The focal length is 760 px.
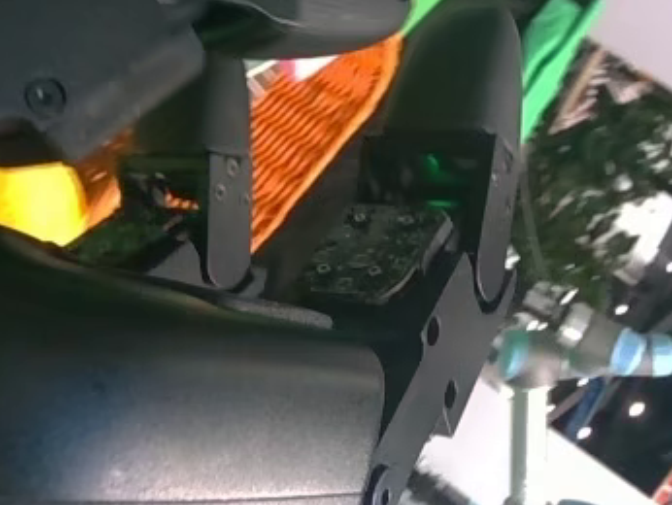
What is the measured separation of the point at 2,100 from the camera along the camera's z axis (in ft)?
0.229

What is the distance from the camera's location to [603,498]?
73.74 inches

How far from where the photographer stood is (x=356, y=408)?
0.075 metres

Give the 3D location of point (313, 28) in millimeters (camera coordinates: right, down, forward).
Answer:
(-3, -26, 86)

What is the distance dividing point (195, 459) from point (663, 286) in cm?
610.5

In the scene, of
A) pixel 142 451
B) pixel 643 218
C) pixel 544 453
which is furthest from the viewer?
pixel 643 218

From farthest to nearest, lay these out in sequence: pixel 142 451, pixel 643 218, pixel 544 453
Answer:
pixel 643 218 → pixel 544 453 → pixel 142 451

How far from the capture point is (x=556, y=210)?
4218mm

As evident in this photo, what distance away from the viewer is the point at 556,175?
4.168 metres

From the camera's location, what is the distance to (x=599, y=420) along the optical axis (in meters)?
5.708

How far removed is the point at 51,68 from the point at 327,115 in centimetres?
47.9

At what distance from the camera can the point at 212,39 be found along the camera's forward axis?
87 mm

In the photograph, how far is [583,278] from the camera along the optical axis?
14.102ft

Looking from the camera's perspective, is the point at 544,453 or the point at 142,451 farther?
the point at 544,453

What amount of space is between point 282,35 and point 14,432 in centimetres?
5.1

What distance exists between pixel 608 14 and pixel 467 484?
5.255 feet

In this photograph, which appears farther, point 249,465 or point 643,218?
point 643,218

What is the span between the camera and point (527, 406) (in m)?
1.597

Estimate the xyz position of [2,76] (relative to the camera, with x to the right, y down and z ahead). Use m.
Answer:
(-0.030, -0.016, 0.070)

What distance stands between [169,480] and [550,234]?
4.371 meters

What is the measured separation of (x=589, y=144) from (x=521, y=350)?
9.521ft

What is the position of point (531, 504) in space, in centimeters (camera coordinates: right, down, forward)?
(40.7, 52.0, 159.0)

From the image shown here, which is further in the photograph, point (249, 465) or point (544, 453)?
point (544, 453)
